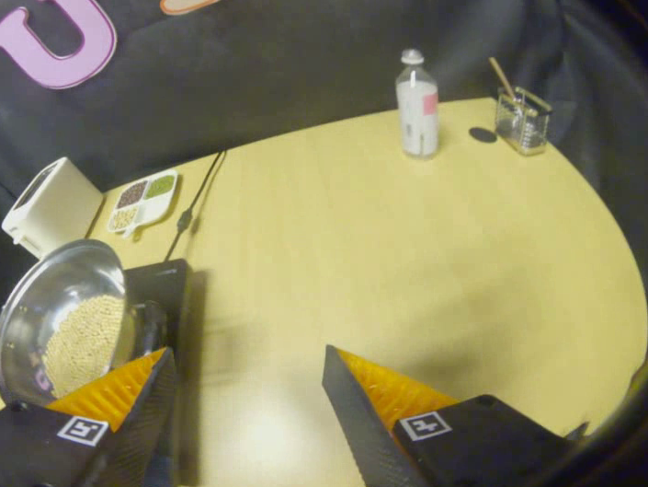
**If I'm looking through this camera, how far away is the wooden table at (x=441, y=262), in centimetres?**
33.9 centimetres.

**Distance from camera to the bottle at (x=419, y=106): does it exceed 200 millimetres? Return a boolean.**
True

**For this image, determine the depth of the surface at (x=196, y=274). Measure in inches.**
15.1 inches.

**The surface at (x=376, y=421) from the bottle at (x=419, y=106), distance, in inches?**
16.3 inches.

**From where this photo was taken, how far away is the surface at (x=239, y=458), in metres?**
0.226 metres.

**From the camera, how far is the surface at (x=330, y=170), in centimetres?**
47.0 centimetres.

